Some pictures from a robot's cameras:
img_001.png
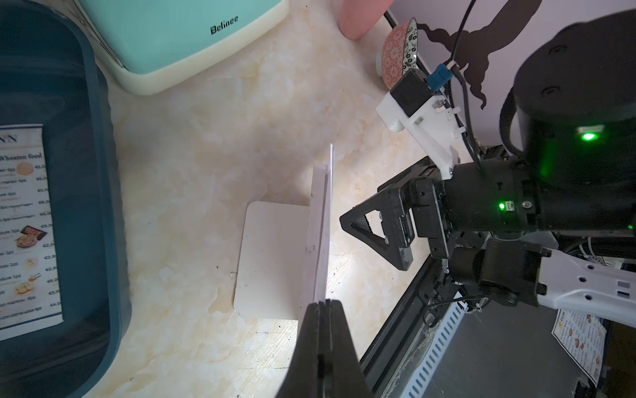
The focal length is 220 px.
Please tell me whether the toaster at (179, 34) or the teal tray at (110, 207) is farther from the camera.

The toaster, by depth.

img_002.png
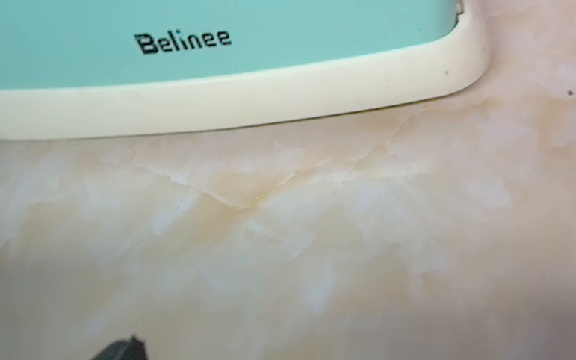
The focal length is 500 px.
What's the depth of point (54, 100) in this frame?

It's roughly 28.8 centimetres from the lens.

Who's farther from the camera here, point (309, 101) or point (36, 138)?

Probably point (36, 138).

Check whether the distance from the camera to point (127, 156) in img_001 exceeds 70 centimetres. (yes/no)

no

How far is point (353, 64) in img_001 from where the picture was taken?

The camera is 43.3 centimetres from point (353, 64) in img_001.

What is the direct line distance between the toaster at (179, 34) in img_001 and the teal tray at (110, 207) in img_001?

Estimated: 19.4 centimetres.

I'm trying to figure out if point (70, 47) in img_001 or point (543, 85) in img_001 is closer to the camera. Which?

Should be point (543, 85) in img_001.

